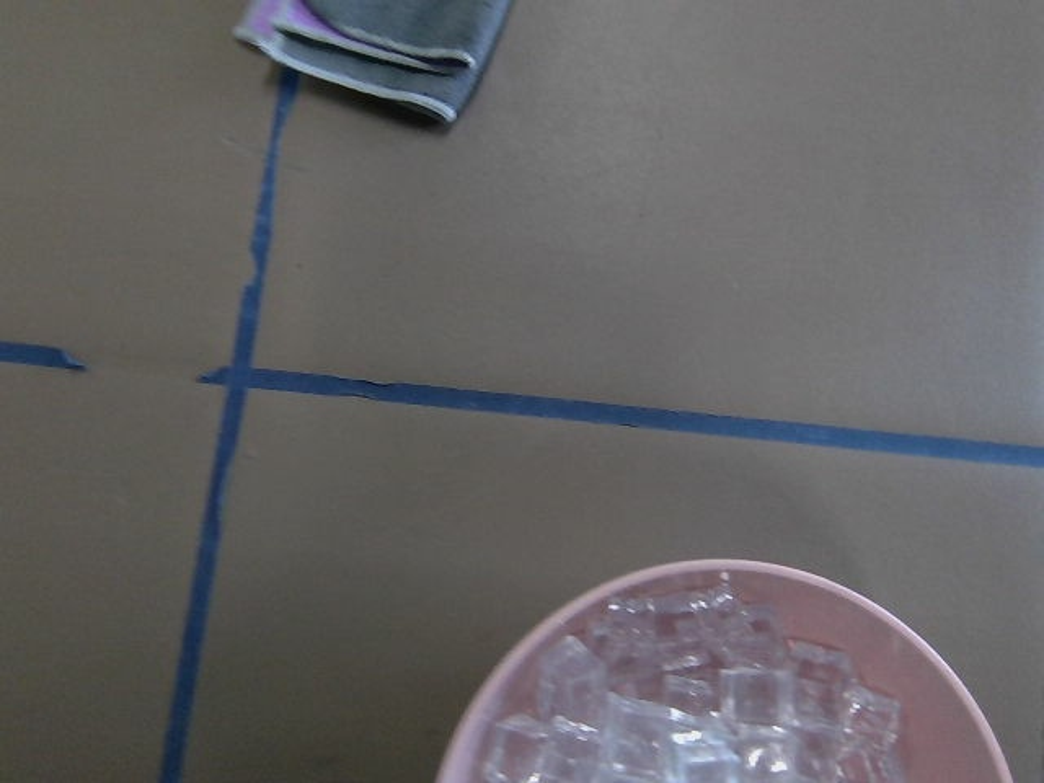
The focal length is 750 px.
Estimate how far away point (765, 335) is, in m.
0.37
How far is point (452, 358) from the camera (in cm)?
36.9
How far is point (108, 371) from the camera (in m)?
0.37
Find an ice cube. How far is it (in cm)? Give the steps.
Position in the image: (571, 689)
Endpoints: (569, 720), (575, 639)
Size in the image = √((575 − 569)² + (720 − 639)²) = 81 px
Physical size ≈ 3.2 cm
Distance from the camera = focal length × physical size ÷ size in the image = 750 × 3.2 ÷ 81 = 29.6 cm
